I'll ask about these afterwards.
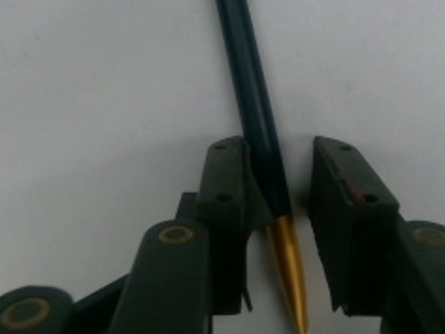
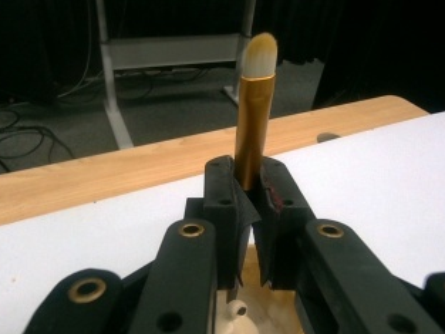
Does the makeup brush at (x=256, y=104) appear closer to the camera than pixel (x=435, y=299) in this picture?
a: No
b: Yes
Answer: a: No
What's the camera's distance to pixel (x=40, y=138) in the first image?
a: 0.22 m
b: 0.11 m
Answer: b: 0.11 m
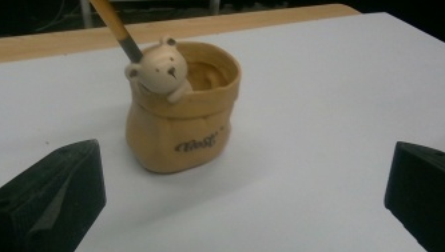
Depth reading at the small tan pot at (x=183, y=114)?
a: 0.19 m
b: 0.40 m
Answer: a: 0.19 m
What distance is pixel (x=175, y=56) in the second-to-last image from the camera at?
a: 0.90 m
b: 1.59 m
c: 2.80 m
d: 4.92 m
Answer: b: 1.59 m
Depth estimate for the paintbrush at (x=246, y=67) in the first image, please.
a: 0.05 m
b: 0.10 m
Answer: b: 0.10 m
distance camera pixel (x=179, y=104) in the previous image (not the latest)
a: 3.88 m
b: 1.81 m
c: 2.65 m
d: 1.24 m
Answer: b: 1.81 m
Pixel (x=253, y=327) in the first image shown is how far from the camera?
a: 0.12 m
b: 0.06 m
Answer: a: 0.12 m
